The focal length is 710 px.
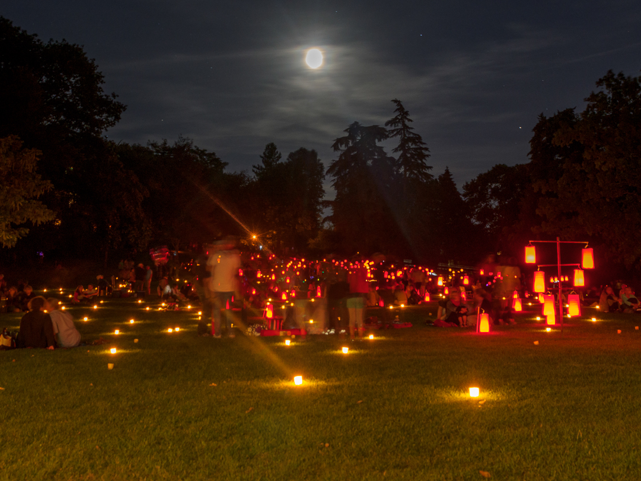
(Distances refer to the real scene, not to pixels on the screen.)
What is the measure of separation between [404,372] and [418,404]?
2.42 meters

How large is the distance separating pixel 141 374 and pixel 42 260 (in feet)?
130

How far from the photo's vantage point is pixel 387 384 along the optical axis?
343 inches

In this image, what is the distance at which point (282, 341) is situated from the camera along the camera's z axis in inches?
575

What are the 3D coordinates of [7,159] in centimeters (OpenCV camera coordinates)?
(-1090, -281, 2425)

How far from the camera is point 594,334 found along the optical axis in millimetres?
15830

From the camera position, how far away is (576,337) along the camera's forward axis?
49.5 feet

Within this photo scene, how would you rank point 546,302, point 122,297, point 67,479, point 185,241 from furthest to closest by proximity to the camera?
point 185,241
point 122,297
point 546,302
point 67,479

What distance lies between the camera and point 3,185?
2399cm

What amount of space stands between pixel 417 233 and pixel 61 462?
66.8m

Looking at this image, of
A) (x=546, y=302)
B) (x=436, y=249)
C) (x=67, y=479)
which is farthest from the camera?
(x=436, y=249)

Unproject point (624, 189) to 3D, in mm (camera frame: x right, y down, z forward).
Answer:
(12669, -2136, 29820)

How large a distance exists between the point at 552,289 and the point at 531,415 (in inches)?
865

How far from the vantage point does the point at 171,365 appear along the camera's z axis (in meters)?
10.7

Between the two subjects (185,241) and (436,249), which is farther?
(436,249)

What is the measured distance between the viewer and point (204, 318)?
643 inches

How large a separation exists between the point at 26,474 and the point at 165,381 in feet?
13.4

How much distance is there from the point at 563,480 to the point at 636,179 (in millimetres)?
26296

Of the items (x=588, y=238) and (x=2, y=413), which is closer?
(x=2, y=413)

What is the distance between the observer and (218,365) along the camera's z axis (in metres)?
10.7

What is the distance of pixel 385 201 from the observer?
71888 mm

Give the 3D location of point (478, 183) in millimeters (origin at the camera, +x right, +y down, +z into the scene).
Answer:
(15222, -5509, 68591)

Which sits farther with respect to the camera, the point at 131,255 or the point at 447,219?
the point at 447,219
